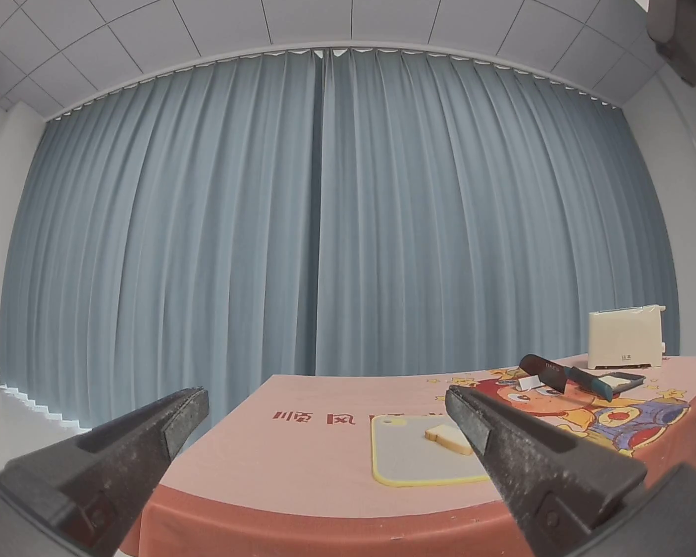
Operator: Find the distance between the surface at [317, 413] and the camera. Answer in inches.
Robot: 17.7 inches
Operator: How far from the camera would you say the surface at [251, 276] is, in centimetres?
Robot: 127.3 centimetres
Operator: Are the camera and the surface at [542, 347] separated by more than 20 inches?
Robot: yes
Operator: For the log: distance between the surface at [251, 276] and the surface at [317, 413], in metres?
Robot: 0.971 metres
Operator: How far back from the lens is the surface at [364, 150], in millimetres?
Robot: 1385 millimetres
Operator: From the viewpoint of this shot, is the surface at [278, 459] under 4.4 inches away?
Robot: no
